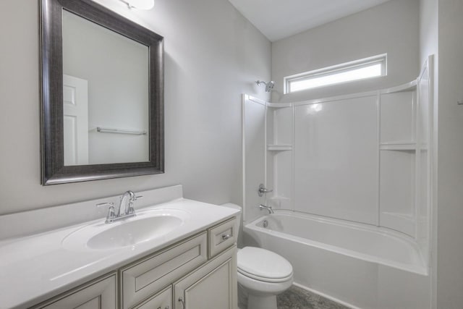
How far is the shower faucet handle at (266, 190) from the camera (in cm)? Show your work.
Edge pixels: (257, 190), (272, 190)
Real size ≈ 18.9 cm
Apparent size = 272 − 257 = 15 px
Focal length ≈ 200 px
Distance from the camera = focal length × real size ÷ apparent size = 200 × 18.9 ÷ 15 = 252.0 cm
